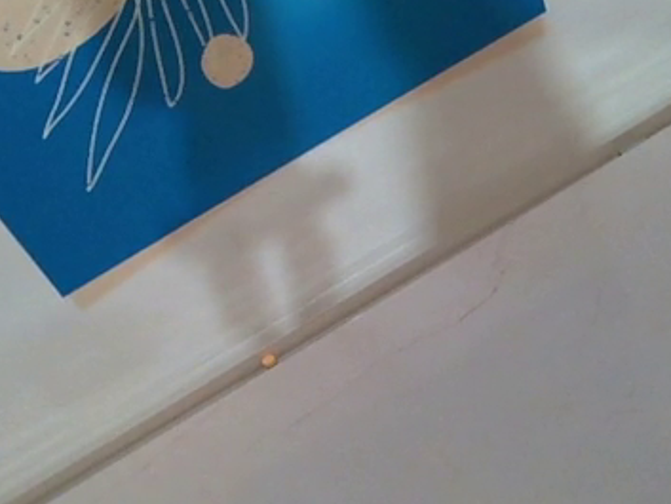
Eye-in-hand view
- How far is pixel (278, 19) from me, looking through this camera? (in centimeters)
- I'd say 50.8 centimeters.
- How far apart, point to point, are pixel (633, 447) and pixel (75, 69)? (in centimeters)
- About 40.2 centimeters.
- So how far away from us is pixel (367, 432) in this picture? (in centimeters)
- Pixel (367, 432) sits about 48.8 centimeters away.
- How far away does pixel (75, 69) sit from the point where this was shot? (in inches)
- Somewhere near 18.8 inches.
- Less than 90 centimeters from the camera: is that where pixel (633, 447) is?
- yep
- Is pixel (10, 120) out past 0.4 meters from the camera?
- yep
